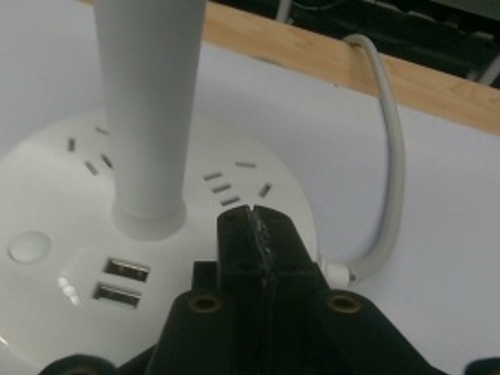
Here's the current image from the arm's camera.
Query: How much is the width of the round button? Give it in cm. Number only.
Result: 1.2
